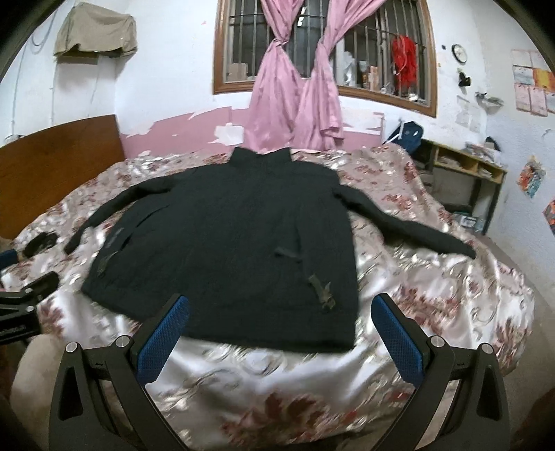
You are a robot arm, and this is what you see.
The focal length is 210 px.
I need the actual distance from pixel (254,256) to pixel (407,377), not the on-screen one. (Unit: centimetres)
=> 29.8
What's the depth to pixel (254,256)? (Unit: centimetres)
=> 34.3
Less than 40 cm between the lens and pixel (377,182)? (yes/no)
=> No
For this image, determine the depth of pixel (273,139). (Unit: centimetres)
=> 136.2
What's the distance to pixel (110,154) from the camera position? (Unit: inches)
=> 45.5
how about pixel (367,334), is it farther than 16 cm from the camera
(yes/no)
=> Yes
